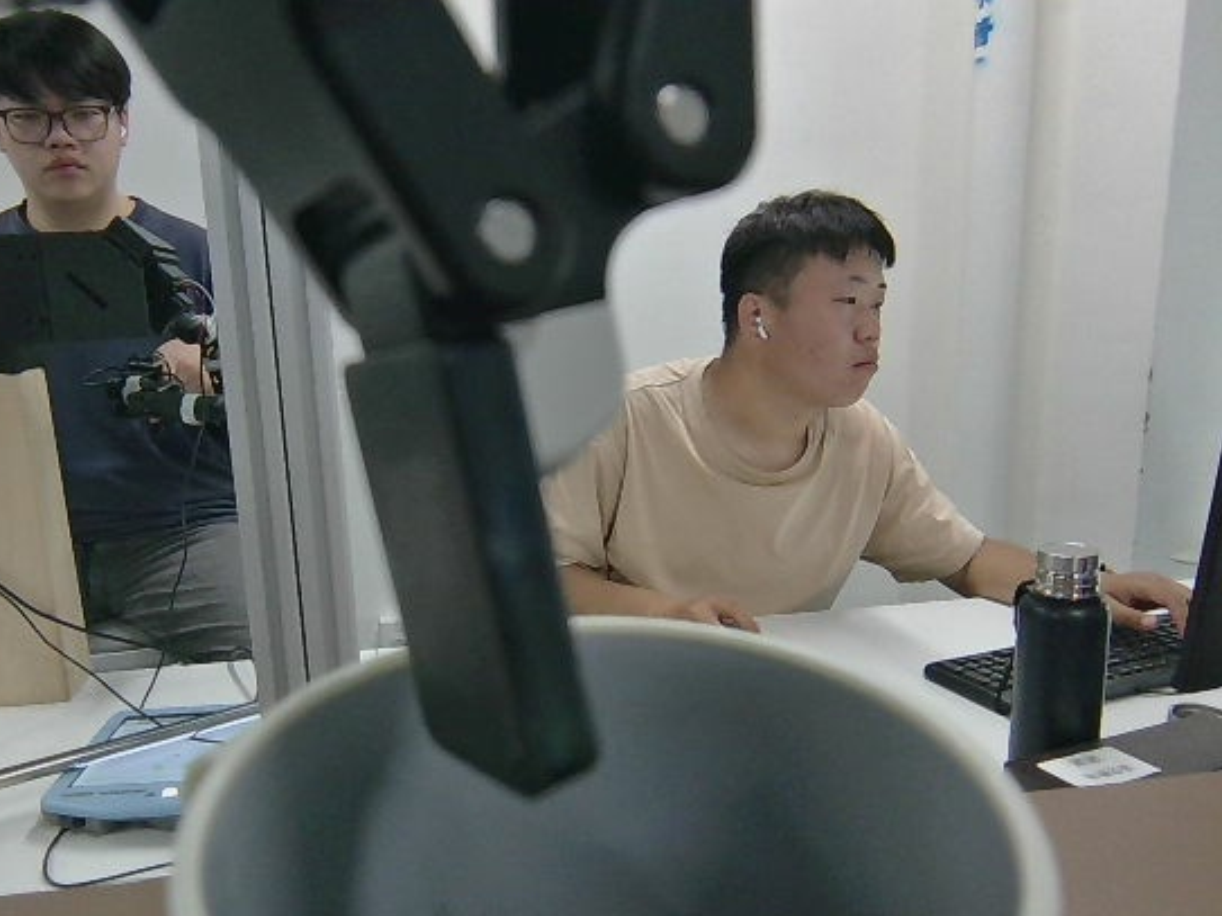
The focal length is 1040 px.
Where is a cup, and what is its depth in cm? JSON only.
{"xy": [791, 881], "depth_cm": 13.3}
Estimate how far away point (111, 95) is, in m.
1.503
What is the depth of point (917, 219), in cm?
254.1
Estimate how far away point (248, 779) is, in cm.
11.5
